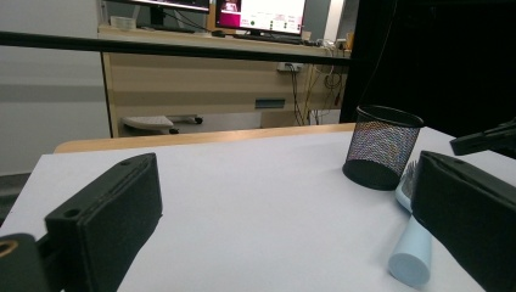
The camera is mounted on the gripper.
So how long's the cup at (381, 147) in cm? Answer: approximately 12.0 cm
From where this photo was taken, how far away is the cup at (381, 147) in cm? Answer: approximately 34.8 cm
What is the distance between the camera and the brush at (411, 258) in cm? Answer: approximately 21.7 cm
